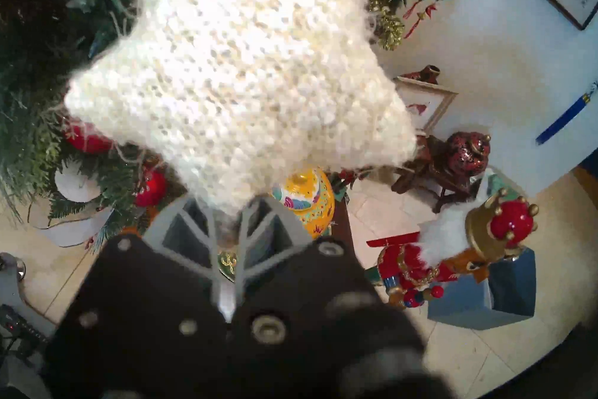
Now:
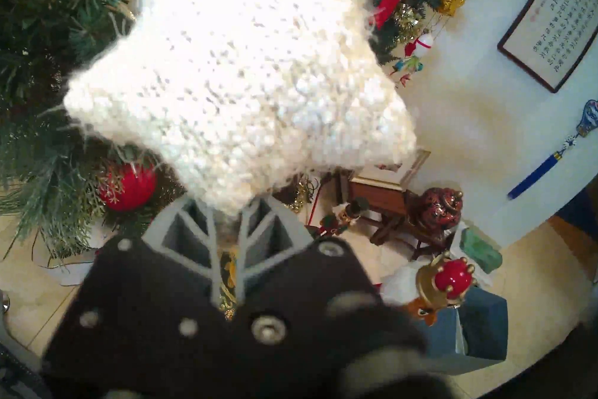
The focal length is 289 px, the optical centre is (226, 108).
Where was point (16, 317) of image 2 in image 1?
[32, 283]
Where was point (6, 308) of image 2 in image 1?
[22, 275]
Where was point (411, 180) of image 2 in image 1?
[436, 124]
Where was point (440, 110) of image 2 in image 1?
[467, 47]
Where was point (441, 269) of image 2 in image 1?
[499, 211]
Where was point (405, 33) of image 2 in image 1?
out of view
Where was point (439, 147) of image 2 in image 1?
[466, 85]
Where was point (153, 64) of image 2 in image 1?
moved
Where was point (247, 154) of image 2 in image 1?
moved
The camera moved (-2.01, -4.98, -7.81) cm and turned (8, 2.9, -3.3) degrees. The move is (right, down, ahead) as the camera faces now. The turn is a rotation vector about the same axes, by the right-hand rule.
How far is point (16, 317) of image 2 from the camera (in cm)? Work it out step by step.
Same point in image 1: (32, 283)
Lens distortion: too large to triangulate
Depth: about 87.9 cm
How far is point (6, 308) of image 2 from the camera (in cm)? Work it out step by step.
Same point in image 1: (22, 275)
Lens distortion: too large to triangulate
Depth: about 88.5 cm
